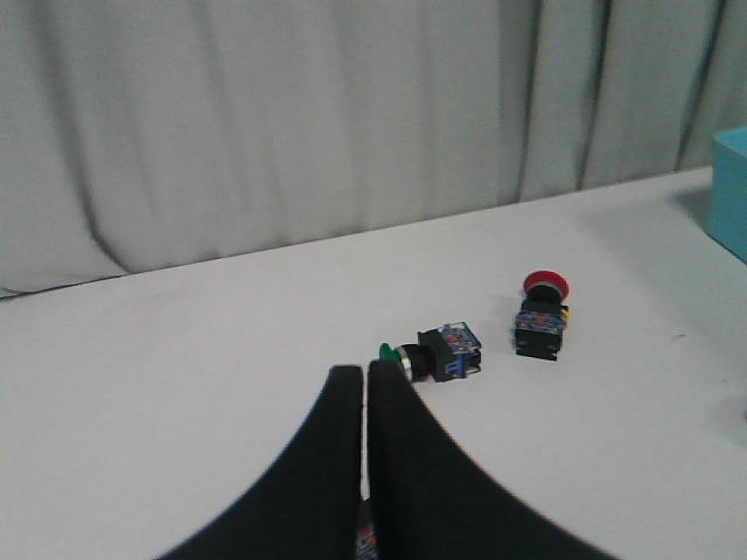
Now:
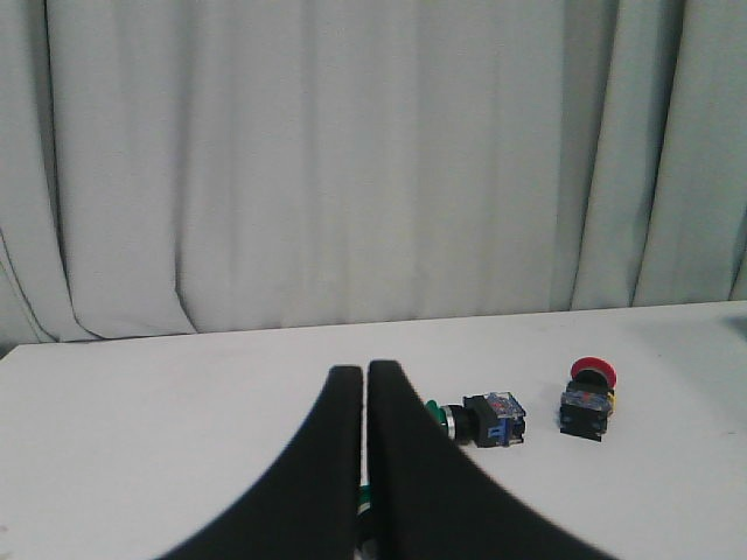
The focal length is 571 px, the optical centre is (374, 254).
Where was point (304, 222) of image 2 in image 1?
[224, 146]
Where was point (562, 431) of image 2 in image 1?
[517, 352]
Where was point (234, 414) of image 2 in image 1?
[181, 374]
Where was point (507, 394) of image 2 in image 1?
[461, 325]
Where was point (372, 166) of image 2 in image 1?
[294, 74]
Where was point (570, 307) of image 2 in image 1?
[518, 197]
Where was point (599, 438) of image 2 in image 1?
[554, 357]
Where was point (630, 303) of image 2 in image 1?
[579, 187]
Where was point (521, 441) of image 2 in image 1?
[477, 370]
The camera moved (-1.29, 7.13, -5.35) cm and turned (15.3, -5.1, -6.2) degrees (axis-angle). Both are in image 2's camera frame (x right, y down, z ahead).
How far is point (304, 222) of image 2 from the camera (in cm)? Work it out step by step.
In image 1: (224, 146)
Lens distortion: small
Without the rotation = (224, 146) rotated by (-15.3, 5.1, 6.2) degrees = (283, 288)
Parallax in y = 288 - 222 = 66 px
Pixels from centre = 288 - 254 = 34 px
Depth = (focal length * move down - pixels from centre * move ahead) / parallax = (571 * 7.13 - 34 * (-5.35)) / 66 = (4071.23 - (-181.9)) / 66 = 4253.13 / 66 = 64.4 cm
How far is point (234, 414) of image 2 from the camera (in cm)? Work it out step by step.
In image 1: (181, 374)
Lens distortion: small
Without the rotation = (181, 374) rotated by (-15.3, 5.1, 6.2) degrees = (200, 519)
Parallax in y = 519 - 414 = 105 px
Pixels from centre = 519 - 254 = 265 px
Depth = (focal length * move down - pixels from centre * move ahead) / parallax = (571 * 7.13 - 265 * (-5.35)) / 105 = (4071.23 - (-1417.75)) / 105 = 5488.98 / 105 = 52.3 cm
